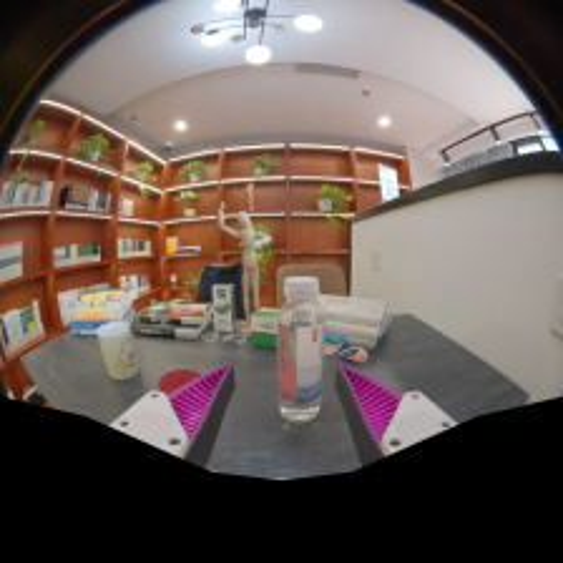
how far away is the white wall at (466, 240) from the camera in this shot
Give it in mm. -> approximately 388mm
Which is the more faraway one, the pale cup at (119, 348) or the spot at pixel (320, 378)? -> the pale cup at (119, 348)
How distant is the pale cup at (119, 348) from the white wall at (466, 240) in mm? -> approximately 786mm
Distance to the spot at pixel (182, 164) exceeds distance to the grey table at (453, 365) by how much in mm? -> approximately 2123mm
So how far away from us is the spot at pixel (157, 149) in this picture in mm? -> approximately 2074mm
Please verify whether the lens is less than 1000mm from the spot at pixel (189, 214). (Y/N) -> N
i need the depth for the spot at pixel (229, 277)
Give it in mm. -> approximately 1213mm
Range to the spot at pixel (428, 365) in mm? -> approximately 354mm
